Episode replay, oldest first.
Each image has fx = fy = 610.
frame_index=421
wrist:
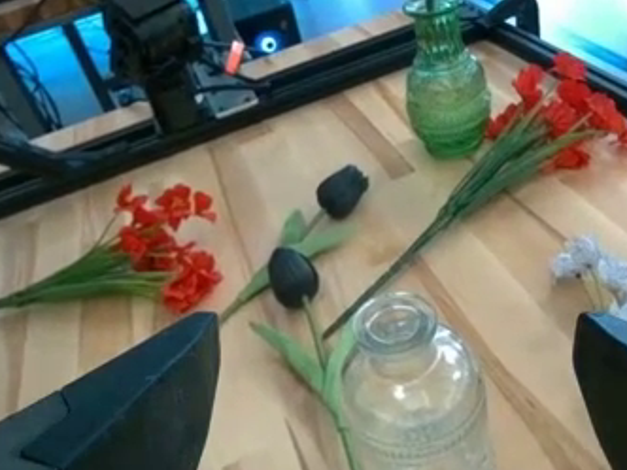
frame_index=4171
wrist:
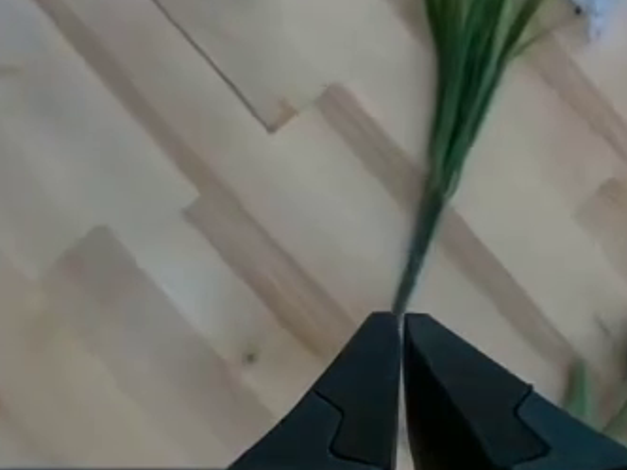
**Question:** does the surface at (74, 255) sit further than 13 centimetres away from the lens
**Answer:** yep

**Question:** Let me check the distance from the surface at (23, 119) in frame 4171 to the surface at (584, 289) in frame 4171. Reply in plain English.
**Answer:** 28.3 centimetres

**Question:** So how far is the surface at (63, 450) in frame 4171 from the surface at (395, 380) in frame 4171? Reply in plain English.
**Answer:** I get 25.4 centimetres.

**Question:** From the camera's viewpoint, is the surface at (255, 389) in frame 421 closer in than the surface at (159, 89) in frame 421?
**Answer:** yep

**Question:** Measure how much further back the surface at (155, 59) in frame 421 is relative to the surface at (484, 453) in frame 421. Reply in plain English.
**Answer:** 36.2 centimetres behind.

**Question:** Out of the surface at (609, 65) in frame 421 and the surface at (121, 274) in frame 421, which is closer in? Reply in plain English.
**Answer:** That's the surface at (121, 274) in frame 421.

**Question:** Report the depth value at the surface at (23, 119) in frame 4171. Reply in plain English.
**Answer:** Depth: 29.8 centimetres.

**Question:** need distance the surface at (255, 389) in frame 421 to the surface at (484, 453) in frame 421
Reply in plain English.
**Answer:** Around 17.2 centimetres.

